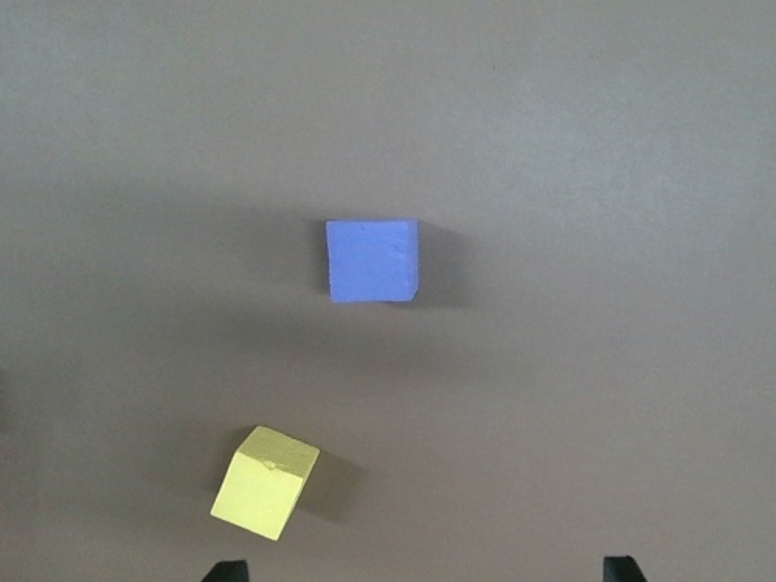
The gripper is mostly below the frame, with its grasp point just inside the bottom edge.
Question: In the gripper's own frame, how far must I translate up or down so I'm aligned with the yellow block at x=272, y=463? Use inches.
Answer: 2.7 in down

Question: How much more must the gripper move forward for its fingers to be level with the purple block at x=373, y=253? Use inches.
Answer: 11.2 in

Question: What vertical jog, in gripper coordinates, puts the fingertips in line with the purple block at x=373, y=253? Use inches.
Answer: 3.8 in up

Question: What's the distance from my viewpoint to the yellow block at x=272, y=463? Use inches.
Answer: 19.1 in

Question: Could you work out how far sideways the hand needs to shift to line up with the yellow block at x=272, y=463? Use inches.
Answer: 5.7 in to the left

